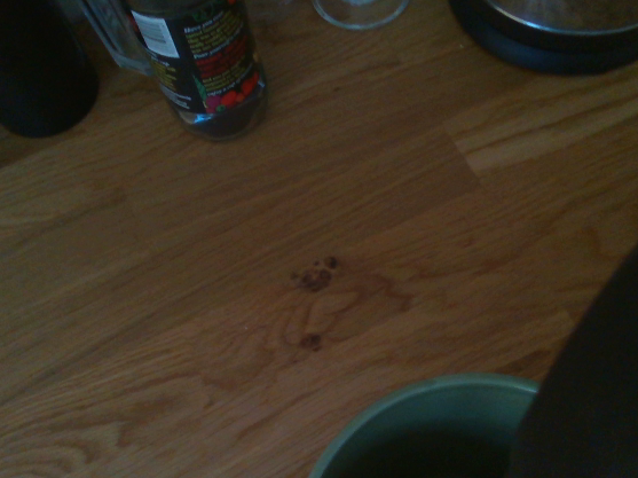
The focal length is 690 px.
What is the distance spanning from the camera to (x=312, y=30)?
475mm

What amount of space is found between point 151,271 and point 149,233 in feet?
0.08

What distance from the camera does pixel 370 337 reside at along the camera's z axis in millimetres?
388

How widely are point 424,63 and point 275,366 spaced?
22.1 cm

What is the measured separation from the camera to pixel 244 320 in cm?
39.6

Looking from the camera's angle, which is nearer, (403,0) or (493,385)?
(493,385)

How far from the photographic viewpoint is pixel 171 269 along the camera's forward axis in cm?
41.1

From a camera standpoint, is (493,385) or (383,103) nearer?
(493,385)

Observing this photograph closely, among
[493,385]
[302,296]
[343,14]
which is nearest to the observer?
[493,385]

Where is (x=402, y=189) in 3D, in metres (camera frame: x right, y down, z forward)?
(0.051, -0.030, 0.424)

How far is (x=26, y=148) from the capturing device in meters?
0.45

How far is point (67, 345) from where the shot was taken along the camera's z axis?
15.57 inches

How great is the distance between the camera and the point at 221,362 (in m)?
0.39

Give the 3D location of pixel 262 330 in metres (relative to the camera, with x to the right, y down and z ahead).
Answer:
(-0.032, 0.052, 0.393)

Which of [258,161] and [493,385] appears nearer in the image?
[493,385]

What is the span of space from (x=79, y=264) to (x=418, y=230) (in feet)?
0.67

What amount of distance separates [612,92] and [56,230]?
1.166ft

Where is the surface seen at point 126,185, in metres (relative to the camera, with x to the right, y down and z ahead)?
(-0.120, -0.034, 0.435)

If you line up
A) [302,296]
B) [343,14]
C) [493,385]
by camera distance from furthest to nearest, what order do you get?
[343,14] > [302,296] > [493,385]

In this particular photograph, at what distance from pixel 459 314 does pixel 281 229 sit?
0.12 meters

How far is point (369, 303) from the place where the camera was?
1.299ft

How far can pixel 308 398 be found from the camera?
1.234ft

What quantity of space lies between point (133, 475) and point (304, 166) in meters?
0.20
